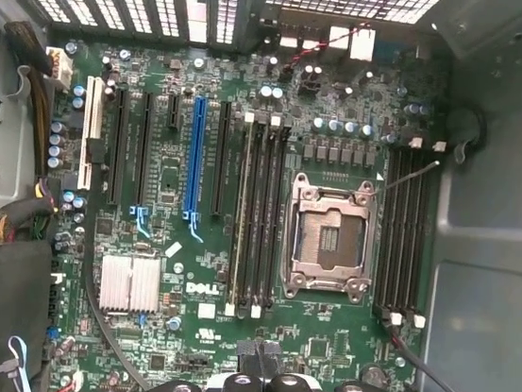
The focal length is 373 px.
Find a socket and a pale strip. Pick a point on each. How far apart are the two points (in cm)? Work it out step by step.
Socket: at (329, 236), depth ≈ 30.4 cm
Pale strip: at (238, 222), depth ≈ 29.7 cm
Difference across the image ≈ 7.6 cm
Depth difference = 30.4 - 29.7 = 0.7 cm
Straight-line distance = sqrt(difference across the image^2 + depth difference^2) = sqrt(7.6^2 + 0.7^2) = 7.6 cm
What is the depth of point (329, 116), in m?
0.304
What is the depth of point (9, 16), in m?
0.232
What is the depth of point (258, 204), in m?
0.300
